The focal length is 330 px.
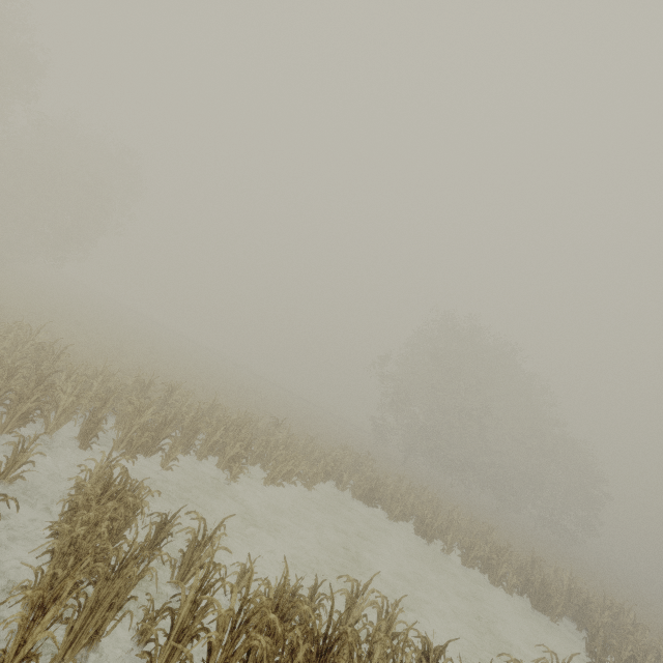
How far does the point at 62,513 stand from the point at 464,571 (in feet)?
55.5

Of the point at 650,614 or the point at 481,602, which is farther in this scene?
the point at 650,614

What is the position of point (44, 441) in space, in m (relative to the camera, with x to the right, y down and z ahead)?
(-7.64, 2.93, 8.81)

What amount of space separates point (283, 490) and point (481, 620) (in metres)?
8.98

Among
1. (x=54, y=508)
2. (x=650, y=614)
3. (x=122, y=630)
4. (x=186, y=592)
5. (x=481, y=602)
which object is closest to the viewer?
(x=122, y=630)

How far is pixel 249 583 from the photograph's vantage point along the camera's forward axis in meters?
4.14

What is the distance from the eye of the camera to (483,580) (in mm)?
16094

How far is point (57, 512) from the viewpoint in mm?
6961

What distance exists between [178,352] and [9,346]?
24895 millimetres

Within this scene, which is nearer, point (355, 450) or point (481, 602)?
point (481, 602)

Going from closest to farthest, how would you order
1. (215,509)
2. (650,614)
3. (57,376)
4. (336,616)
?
(336,616)
(215,509)
(57,376)
(650,614)

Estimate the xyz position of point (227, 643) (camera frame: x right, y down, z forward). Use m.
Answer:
(-1.22, 3.67, 3.90)

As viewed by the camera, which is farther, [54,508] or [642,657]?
[642,657]

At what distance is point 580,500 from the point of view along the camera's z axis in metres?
34.6

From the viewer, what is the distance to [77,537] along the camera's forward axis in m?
5.42

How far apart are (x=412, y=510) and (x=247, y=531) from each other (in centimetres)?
1100

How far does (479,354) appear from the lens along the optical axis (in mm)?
30672

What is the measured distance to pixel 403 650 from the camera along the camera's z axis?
5.41 m

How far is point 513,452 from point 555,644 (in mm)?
24229

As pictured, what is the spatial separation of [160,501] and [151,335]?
3202 cm
